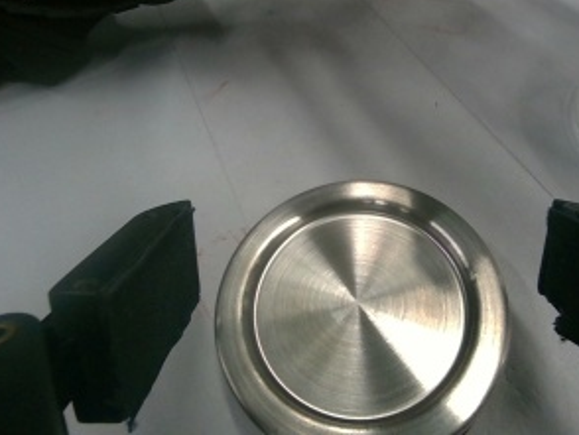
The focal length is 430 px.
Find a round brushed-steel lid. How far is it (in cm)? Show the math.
Pixel: (361, 321)
Edge pixels: (217, 307), (505, 307)
Span in the image = 505 − 217 = 288 px
Physical span ≈ 7.1 cm
Distance from the camera = focal length × physical span ÷ span in the image = 430 × 7.1 ÷ 288 = 10.6 cm
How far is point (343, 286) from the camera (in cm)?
10.9
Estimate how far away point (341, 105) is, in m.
0.17
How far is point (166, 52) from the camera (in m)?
0.20
